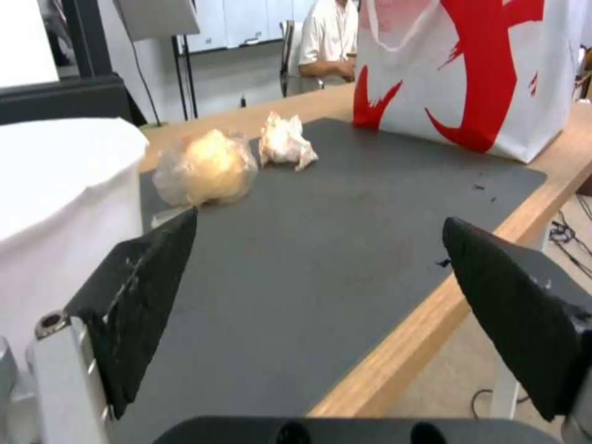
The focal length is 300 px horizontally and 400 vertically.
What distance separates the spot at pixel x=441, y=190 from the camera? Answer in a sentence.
The z-distance from the camera to the spot at pixel x=441, y=190 is 34.1 cm.
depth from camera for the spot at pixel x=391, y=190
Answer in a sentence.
The camera depth at the spot at pixel x=391, y=190 is 35.0 cm.
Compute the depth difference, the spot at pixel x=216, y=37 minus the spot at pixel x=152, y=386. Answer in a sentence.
From the camera, the spot at pixel x=216, y=37 is more distant than the spot at pixel x=152, y=386 by 249.8 cm.
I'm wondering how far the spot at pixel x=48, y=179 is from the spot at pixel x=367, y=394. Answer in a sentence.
The real-world distance between the spot at pixel x=367, y=394 and the spot at pixel x=48, y=179 is approximately 28.0 cm.
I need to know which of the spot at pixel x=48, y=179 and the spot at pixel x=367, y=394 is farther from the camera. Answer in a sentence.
Ranking the spot at pixel x=48, y=179 and the spot at pixel x=367, y=394 by depth, the farther comes out as the spot at pixel x=48, y=179.
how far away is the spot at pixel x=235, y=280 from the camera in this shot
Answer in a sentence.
From the viewpoint of this photo, the spot at pixel x=235, y=280 is 24.4 cm away.
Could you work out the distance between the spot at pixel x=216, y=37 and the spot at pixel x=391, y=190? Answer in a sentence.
The spot at pixel x=391, y=190 lies at a distance from the spot at pixel x=216, y=37 of about 275.2 cm.
